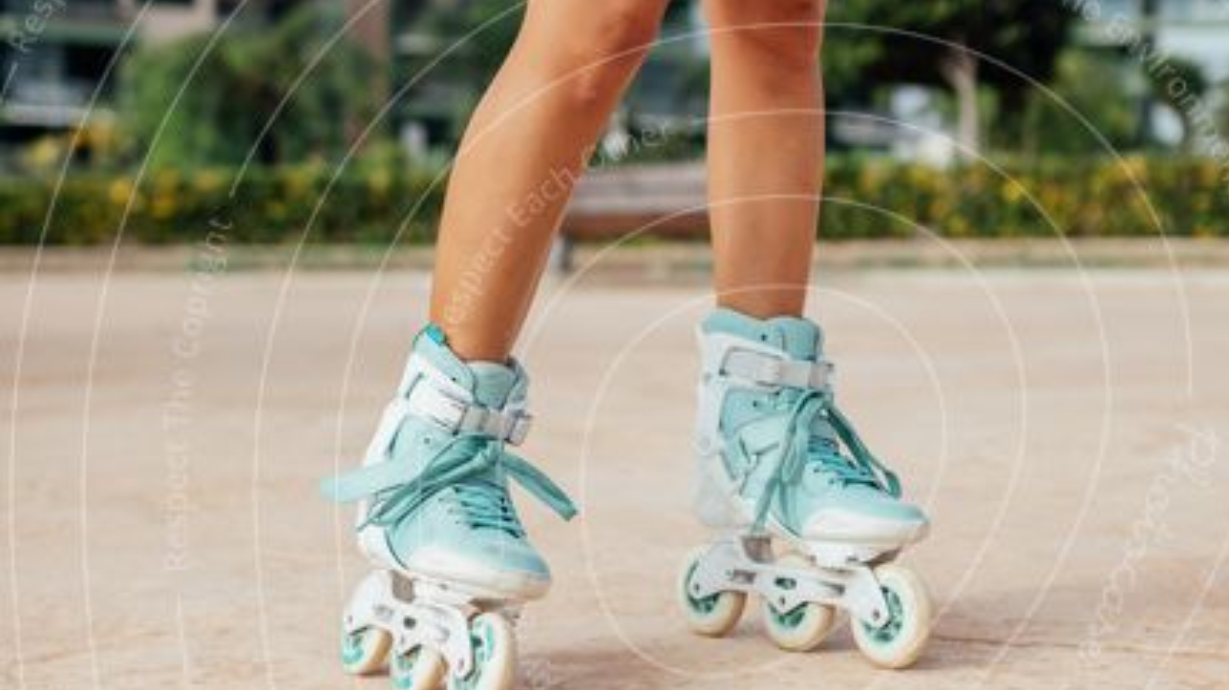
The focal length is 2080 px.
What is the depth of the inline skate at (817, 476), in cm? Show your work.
Endpoints: (801, 318), (801, 651)
True span ≈ 34.7 cm
Apparent span = 651 - 318 = 333 px
Depth = focal length · true span / apparent span = 2080 · 34.7 / 333 = 216.7 cm
